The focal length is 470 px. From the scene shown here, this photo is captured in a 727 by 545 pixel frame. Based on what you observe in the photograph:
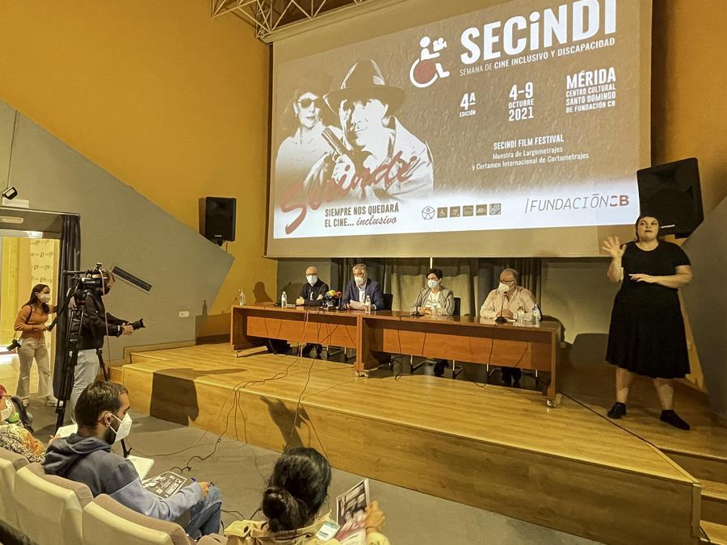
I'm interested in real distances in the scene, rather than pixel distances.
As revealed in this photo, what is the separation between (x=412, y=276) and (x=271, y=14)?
4433mm

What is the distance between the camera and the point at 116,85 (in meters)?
5.41

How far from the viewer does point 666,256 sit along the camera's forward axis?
3.25 metres

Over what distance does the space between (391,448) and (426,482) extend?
295 millimetres

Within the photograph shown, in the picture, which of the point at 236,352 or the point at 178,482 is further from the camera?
the point at 236,352

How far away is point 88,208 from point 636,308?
510cm

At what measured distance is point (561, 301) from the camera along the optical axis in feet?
17.4

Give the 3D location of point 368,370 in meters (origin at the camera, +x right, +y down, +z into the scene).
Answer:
(0.04, 0.95, 4.58)

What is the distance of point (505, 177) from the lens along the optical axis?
5.06m

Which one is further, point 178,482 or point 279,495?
point 178,482

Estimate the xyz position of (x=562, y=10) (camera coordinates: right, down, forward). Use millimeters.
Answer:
(1938, -2567, 4754)

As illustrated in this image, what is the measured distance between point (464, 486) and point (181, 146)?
5.40m

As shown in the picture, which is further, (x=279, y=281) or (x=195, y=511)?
(x=279, y=281)

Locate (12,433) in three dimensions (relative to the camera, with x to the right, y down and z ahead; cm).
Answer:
(-165, 75, 209)

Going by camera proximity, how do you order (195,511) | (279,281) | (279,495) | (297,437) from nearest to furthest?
(279,495) → (195,511) → (297,437) → (279,281)

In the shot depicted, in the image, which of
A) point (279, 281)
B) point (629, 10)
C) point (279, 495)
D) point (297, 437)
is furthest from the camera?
point (279, 281)

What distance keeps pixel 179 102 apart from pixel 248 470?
4.98 metres

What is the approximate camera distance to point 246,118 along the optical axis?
716cm

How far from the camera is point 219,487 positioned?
9.53 ft

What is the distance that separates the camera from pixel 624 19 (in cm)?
453

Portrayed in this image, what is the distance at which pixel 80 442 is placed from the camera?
164cm

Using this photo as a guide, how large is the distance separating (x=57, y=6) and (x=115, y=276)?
299 centimetres

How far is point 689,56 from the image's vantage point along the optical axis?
14.9 ft
